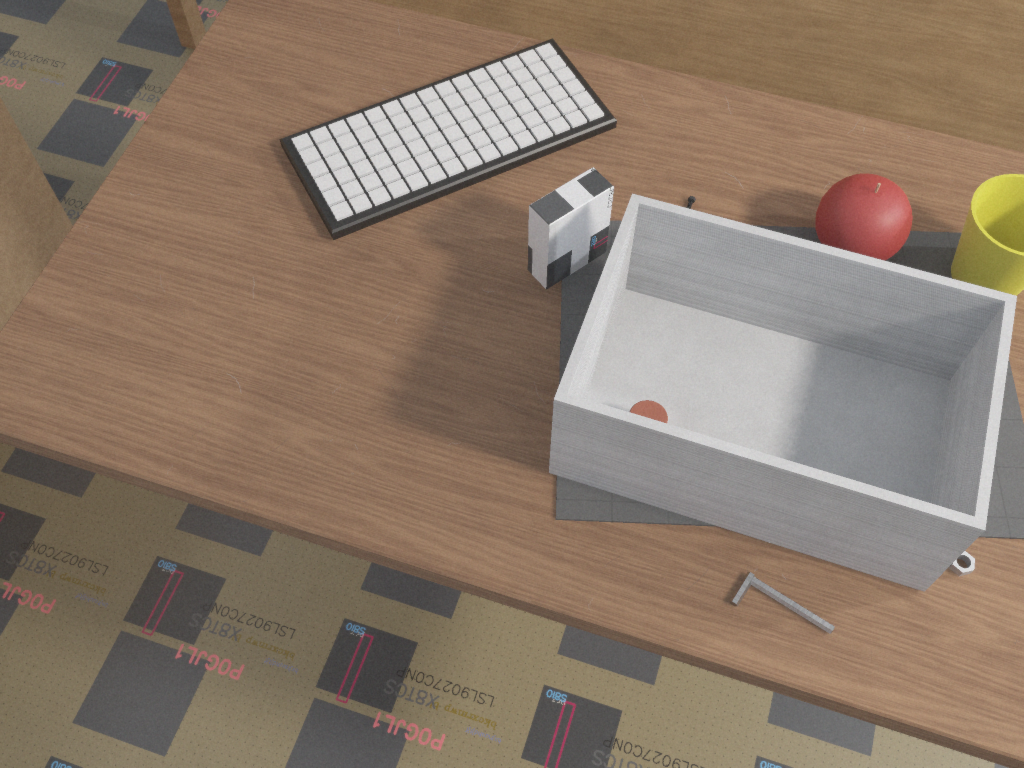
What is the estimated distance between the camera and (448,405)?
0.890 m

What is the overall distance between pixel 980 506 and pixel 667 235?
315mm

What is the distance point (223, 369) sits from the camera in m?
0.908

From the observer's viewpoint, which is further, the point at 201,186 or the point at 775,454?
the point at 201,186

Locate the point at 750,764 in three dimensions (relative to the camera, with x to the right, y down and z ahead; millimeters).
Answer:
(317, 505, 1410)

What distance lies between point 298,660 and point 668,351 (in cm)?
82.6

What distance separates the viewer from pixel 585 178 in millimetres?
893

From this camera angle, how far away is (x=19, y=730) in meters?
1.432

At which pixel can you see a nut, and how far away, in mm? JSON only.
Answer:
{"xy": [967, 560], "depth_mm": 816}

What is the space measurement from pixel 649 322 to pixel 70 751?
102.1 cm

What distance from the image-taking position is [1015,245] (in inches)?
37.31

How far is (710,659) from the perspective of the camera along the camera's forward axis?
30.81 inches

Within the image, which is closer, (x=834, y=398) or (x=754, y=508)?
(x=754, y=508)

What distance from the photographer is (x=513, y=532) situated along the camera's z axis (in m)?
0.832

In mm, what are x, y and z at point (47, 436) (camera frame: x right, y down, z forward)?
(-383, 43, 875)

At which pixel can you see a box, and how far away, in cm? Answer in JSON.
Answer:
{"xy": [569, 227], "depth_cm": 89.1}

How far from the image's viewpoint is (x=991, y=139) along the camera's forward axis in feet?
4.192

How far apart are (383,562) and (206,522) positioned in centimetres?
83.0

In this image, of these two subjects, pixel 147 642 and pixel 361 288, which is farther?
pixel 147 642
